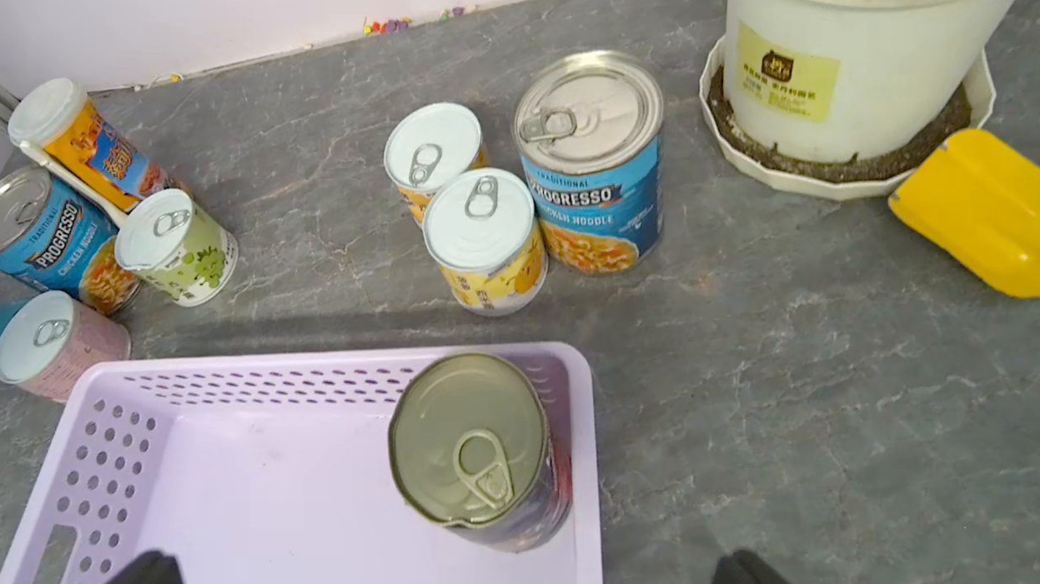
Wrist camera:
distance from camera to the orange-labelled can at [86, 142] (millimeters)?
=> 447 mm
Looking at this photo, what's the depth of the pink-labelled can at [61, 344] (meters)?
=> 0.429 m
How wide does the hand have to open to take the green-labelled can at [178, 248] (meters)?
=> 0.095 m
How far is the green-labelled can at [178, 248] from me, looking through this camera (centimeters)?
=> 44.4 cm
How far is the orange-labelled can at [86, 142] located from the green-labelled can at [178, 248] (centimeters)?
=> 11.0 cm
